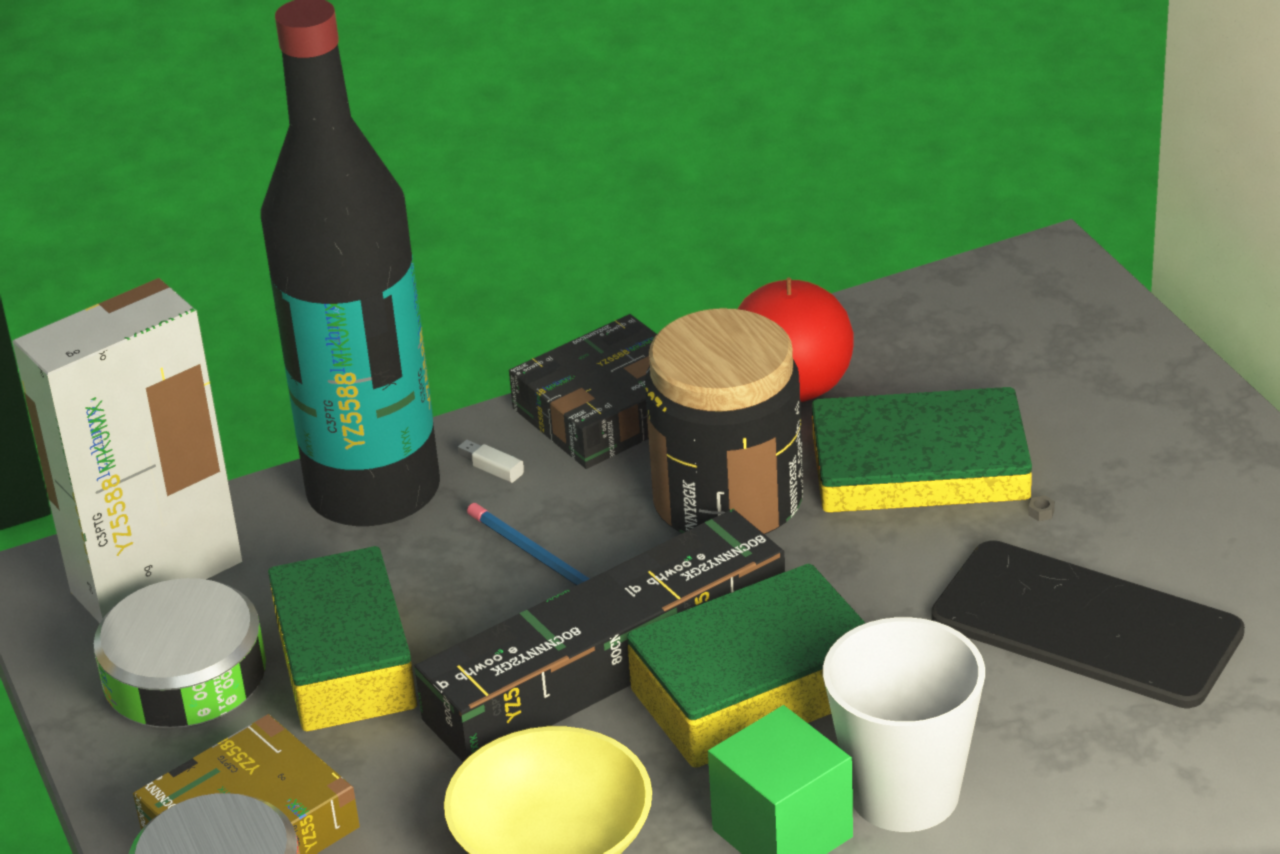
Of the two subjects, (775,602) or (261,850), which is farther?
(775,602)

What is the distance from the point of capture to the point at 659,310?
3196 millimetres

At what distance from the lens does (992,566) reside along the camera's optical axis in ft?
5.018

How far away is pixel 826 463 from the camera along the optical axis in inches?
62.26

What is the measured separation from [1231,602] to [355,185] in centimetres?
50.3

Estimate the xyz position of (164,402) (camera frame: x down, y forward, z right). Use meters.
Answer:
(-0.013, 1.494, -0.245)

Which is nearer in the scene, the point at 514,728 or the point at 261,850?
the point at 261,850

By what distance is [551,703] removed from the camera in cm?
145.4

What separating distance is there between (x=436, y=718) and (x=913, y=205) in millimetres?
1969

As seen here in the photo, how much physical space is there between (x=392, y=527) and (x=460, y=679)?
181 millimetres

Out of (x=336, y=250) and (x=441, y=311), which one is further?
(x=441, y=311)

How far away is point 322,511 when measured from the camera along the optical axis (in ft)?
5.269

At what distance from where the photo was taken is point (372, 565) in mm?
1513

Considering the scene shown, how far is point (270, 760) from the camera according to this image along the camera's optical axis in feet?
4.638

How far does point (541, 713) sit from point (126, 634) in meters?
0.219

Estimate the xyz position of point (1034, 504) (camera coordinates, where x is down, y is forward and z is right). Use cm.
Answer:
(4.2, 157.4, 21.4)

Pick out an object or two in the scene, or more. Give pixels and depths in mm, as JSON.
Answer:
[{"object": "sponge", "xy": [739, 659], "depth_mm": 1438}, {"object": "box", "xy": [265, 776], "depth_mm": 1405}]

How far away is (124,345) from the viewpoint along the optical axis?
146.1 cm
